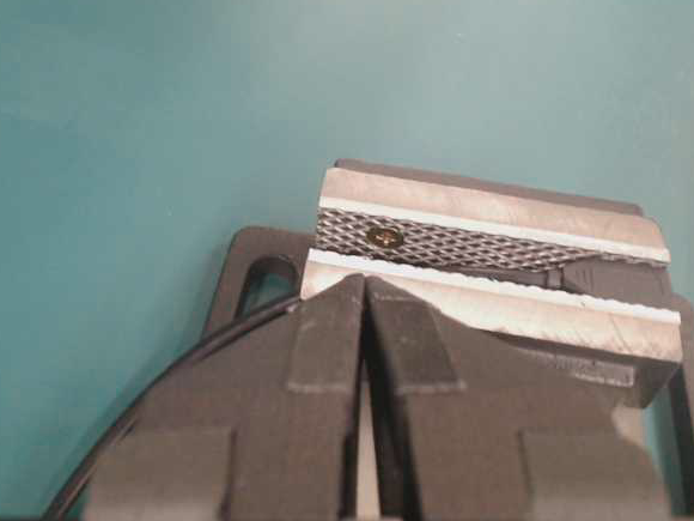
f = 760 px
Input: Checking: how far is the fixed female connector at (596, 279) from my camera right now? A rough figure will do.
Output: 9 inches.
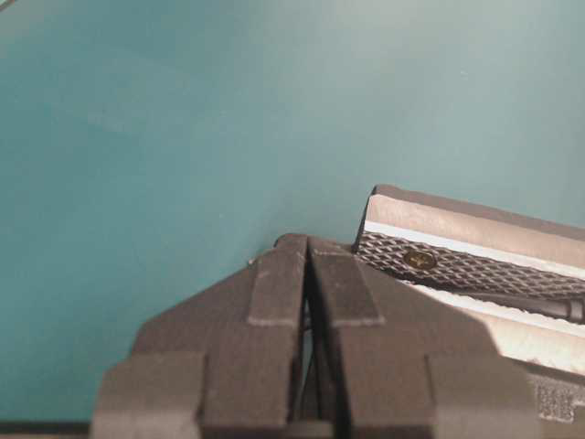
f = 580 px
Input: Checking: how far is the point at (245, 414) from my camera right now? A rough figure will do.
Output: 3 inches.
